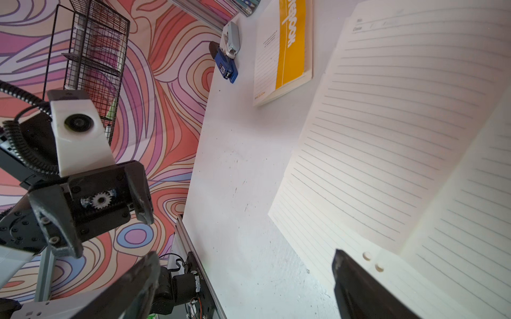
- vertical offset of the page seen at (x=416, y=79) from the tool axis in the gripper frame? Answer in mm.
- For the arm to point straight at the page seen at (x=416, y=79), its up/down shift in the end effector's frame is 75 mm up.
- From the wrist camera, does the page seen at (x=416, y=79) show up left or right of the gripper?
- Right!
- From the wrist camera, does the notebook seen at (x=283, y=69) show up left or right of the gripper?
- Right!
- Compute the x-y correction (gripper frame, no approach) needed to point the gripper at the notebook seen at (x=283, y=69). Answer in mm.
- The in-plane displacement from the gripper axis to the notebook seen at (x=283, y=69) amounts to 61 mm right and 80 mm up.
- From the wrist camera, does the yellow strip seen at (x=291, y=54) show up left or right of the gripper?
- Right!
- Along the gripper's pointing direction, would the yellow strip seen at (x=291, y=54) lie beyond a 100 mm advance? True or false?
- true
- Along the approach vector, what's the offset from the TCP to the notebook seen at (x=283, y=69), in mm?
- About 293 mm, forward only.
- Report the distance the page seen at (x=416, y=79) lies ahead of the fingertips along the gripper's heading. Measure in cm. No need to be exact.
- It's 13 cm.
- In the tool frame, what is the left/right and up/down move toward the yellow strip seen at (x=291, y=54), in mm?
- Move the gripper 72 mm right and 101 mm up.
